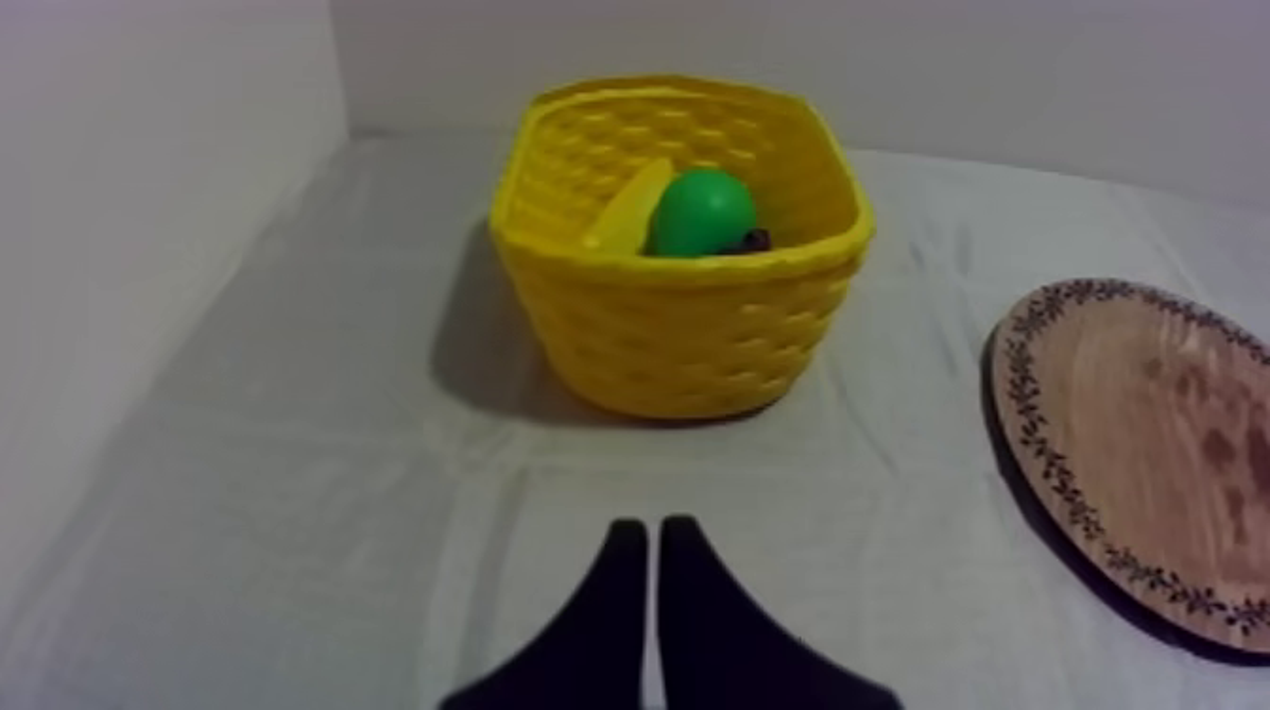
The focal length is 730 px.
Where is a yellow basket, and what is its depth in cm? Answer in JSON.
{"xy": [681, 337], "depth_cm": 32.4}
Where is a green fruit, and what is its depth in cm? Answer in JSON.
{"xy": [707, 216], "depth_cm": 43.1}
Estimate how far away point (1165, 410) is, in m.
0.37
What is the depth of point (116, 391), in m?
0.37
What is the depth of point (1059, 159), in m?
0.61
